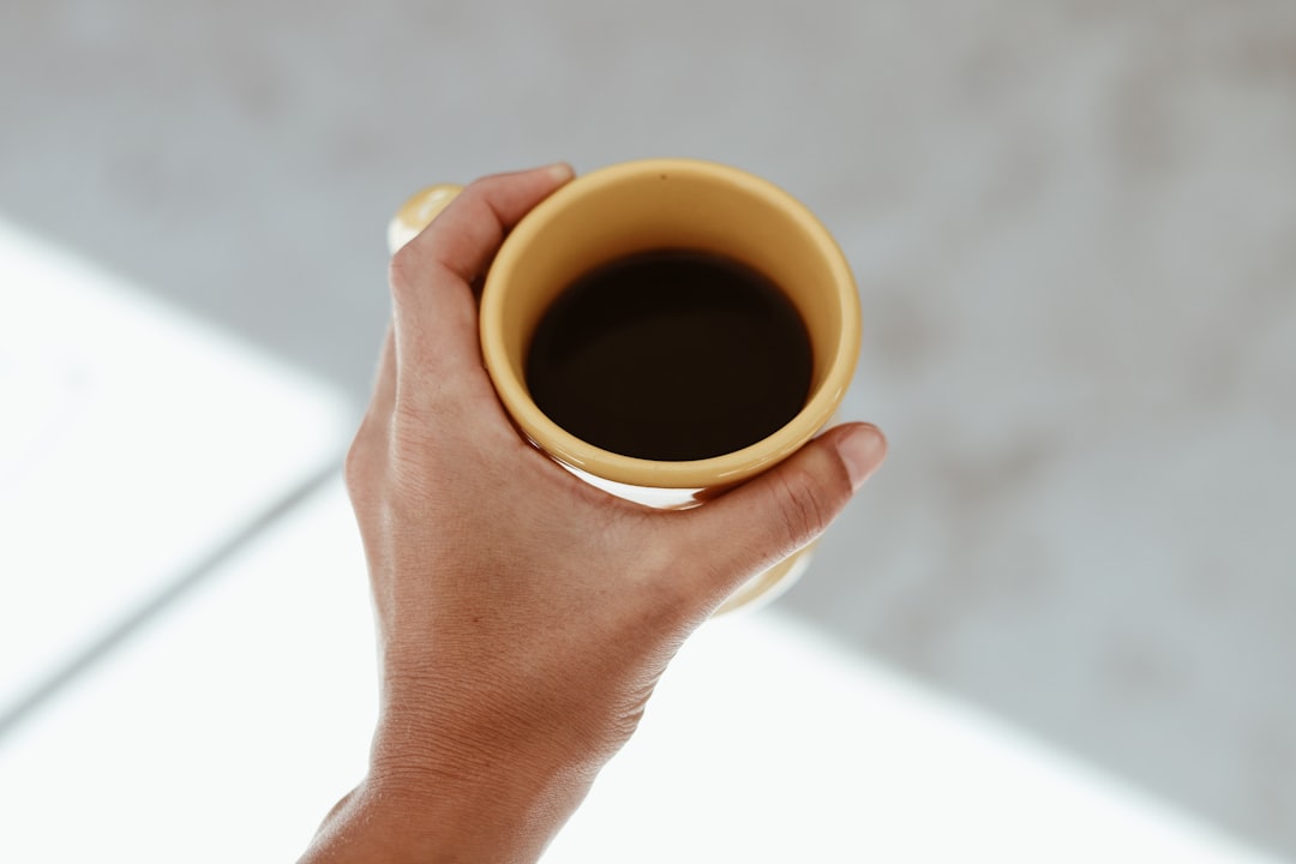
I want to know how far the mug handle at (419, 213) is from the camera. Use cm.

From the lens, the mug handle at (419, 213) is about 41 centimeters away.

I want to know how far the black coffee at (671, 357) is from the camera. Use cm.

From the lens, the black coffee at (671, 357) is about 39 centimeters away.

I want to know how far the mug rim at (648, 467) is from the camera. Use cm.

From the lens, the mug rim at (648, 467) is about 33 centimeters away.

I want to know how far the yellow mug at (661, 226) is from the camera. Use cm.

From the lens, the yellow mug at (661, 226) is about 38 centimeters away.

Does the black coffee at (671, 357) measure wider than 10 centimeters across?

no

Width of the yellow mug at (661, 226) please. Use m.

The yellow mug at (661, 226) is approximately 0.08 meters in width.

